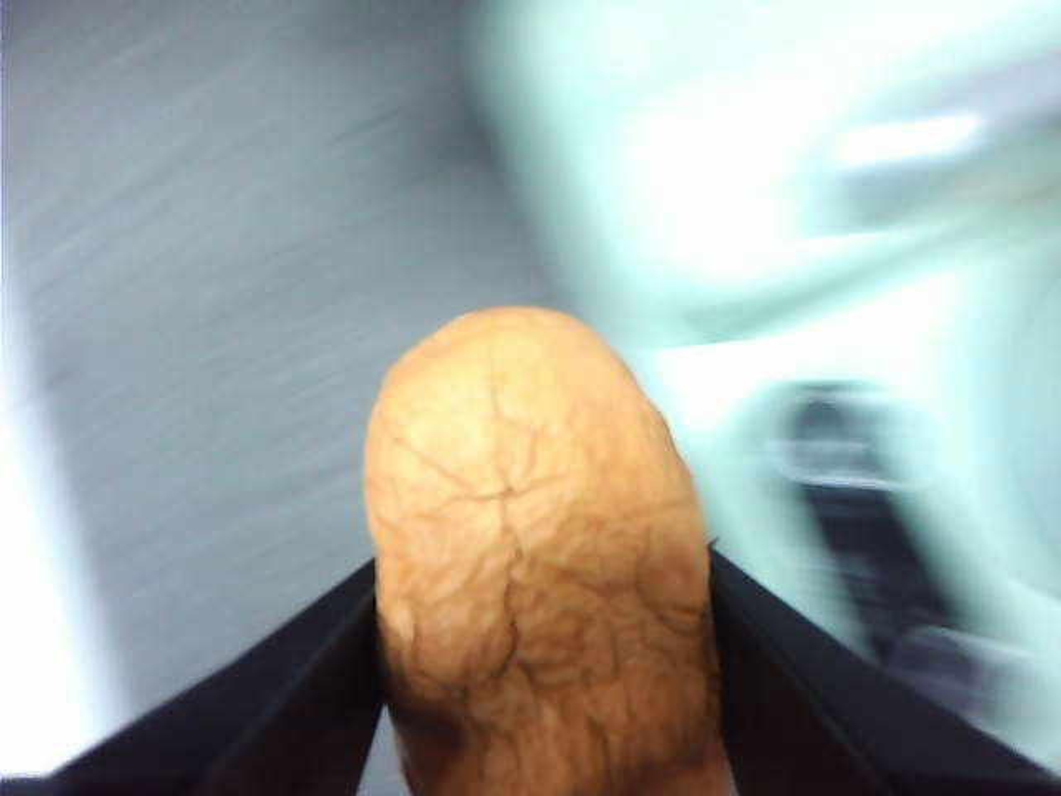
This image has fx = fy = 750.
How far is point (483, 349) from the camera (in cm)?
10.7
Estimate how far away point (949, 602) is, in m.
0.246
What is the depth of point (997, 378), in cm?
24.6
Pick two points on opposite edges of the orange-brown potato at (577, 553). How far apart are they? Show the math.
Physical span ≈ 4.6 cm
Opposite edges: (379, 571), (706, 542)
Apparent span = √((706 − 379)² + (571 − 542)²) = 328 px
